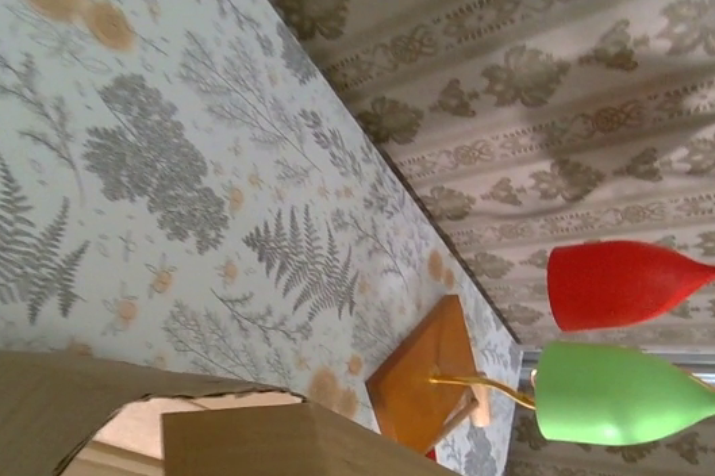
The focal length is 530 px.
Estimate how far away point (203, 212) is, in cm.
39.1
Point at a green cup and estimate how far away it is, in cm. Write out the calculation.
Position in the image: (602, 394)
Edges: (625, 443), (632, 349)
Apparent span = √((632 - 625)² + (443 - 349)²) = 94 px
Actual span ≈ 7.2 cm
Distance from the camera = focal length × actual span / apparent span = 530 × 7.2 / 94 = 40.6 cm
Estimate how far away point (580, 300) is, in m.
0.453
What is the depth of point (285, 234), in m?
0.459
